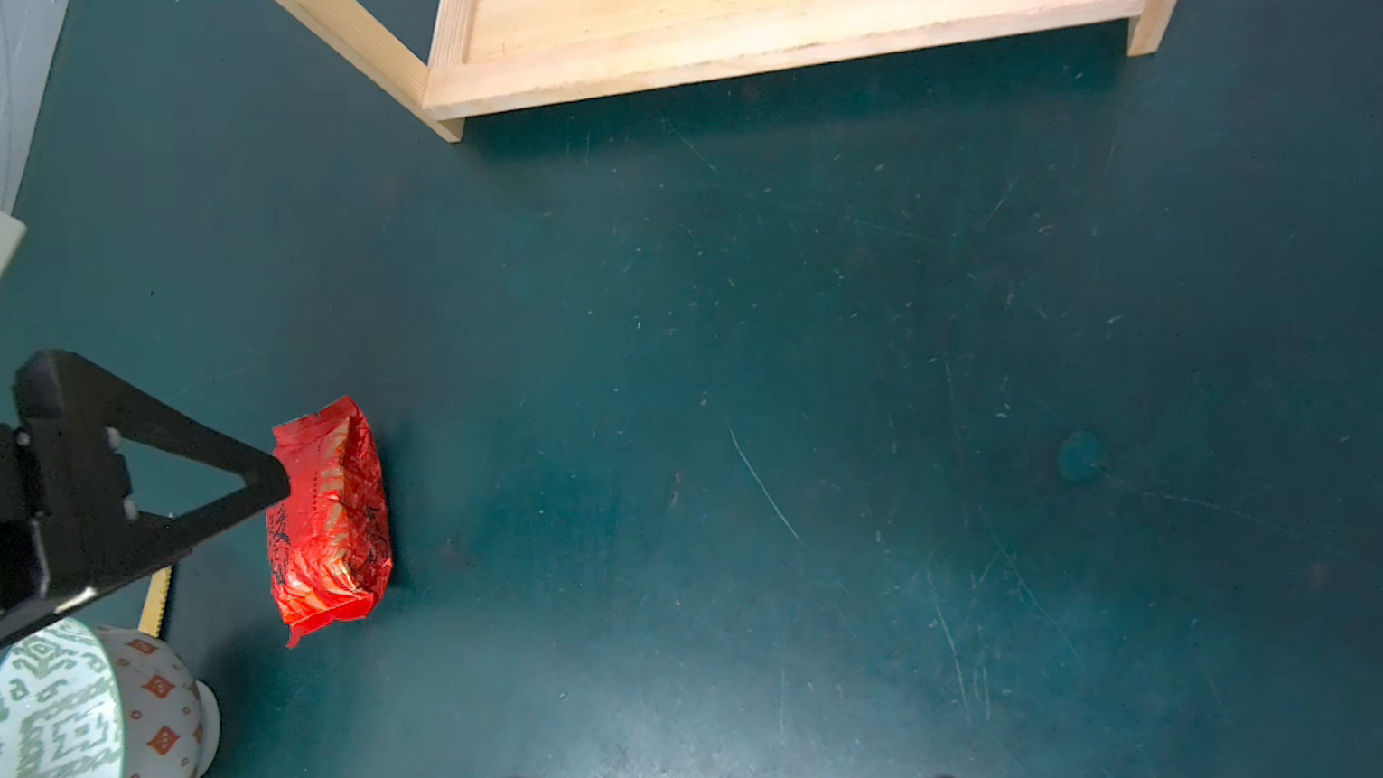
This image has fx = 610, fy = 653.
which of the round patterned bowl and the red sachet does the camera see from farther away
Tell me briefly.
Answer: The round patterned bowl lies farther out.
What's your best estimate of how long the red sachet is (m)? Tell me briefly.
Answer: That's around 0.090 meters.
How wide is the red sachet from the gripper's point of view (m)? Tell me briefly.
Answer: Best guess: 0.054 meters.
